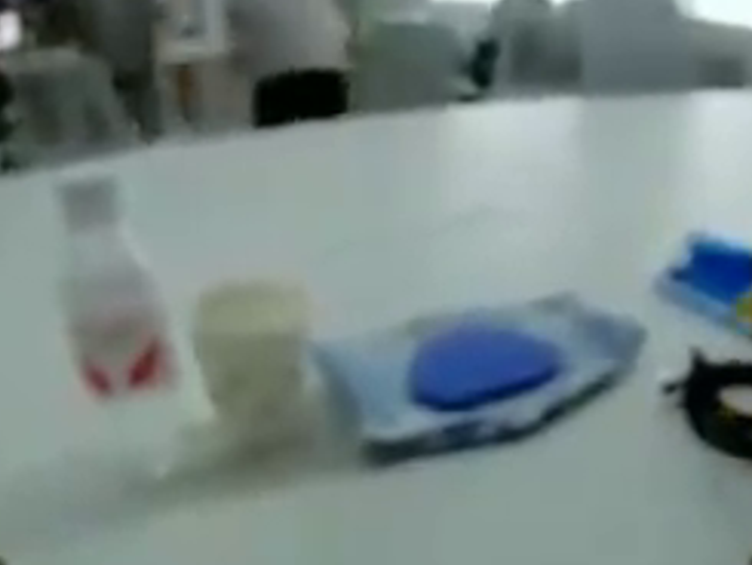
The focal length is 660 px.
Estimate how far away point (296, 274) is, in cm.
59.4
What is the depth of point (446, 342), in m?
0.450
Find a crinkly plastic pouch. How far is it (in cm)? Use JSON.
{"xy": [483, 376], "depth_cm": 41.3}
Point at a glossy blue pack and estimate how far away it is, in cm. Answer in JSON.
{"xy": [716, 277], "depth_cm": 52.1}
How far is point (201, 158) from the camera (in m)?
1.018
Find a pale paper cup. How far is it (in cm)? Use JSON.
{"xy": [259, 357], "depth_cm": 34.2}
